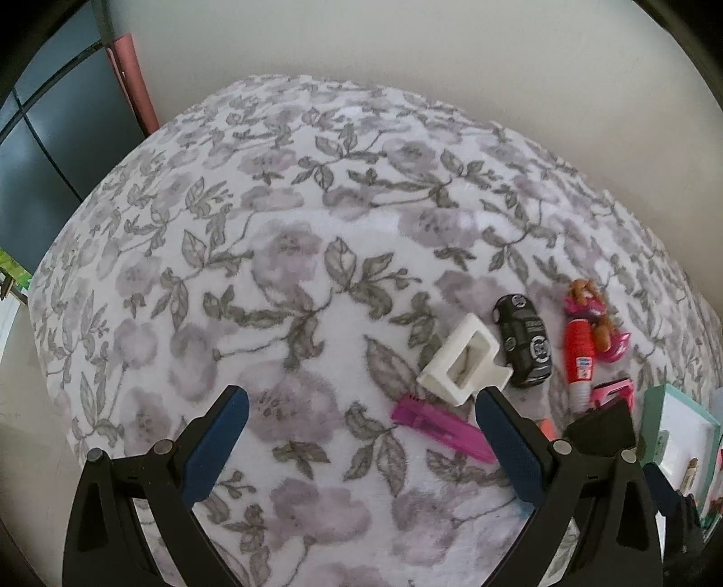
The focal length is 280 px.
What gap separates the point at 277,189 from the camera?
0.25m

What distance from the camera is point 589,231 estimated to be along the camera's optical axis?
0.24 meters

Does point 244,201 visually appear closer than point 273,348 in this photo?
No

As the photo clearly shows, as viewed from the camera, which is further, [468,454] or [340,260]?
[340,260]

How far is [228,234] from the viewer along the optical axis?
228mm

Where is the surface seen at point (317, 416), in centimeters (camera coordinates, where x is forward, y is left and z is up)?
(16.9, 2.8, -6.9)

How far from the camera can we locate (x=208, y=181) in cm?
26.6

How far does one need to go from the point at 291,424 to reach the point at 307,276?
0.11m

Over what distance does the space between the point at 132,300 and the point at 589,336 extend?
41.3 centimetres

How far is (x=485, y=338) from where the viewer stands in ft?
0.54

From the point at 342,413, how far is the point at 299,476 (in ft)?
0.17

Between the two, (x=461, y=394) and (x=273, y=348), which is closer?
(x=461, y=394)

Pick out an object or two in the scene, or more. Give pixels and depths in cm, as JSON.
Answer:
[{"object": "floral blanket", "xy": [271, 271], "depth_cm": 21.2}]

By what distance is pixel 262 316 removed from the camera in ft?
0.65

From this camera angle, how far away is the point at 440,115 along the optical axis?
323 millimetres

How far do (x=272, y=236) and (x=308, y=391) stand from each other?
0.434 ft

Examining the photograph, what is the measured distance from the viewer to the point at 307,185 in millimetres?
254

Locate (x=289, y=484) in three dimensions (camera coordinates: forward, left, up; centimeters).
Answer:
(15.0, 4.6, -11.3)
